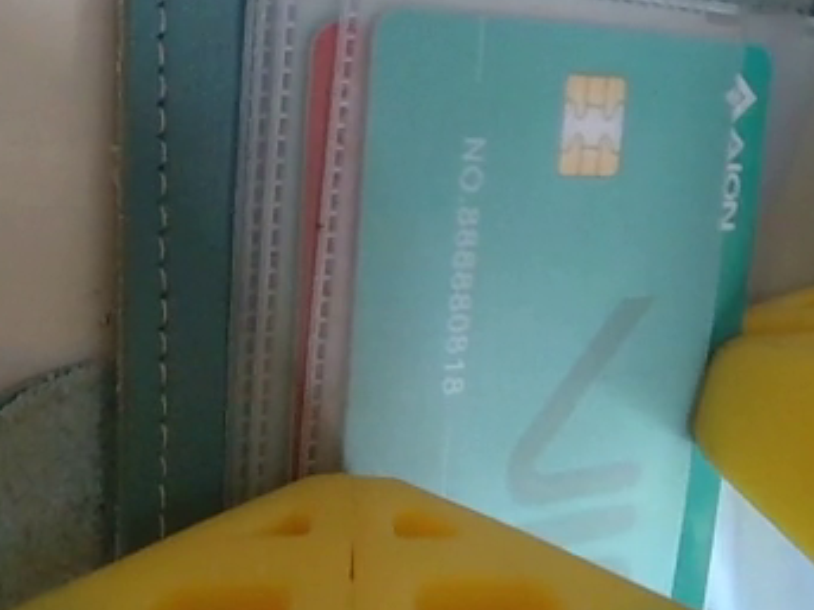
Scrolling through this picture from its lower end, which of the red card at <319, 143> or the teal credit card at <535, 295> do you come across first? The teal credit card.
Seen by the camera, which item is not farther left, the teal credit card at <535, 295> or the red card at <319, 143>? The teal credit card.
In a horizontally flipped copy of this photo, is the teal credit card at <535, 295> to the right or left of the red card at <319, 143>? Left.
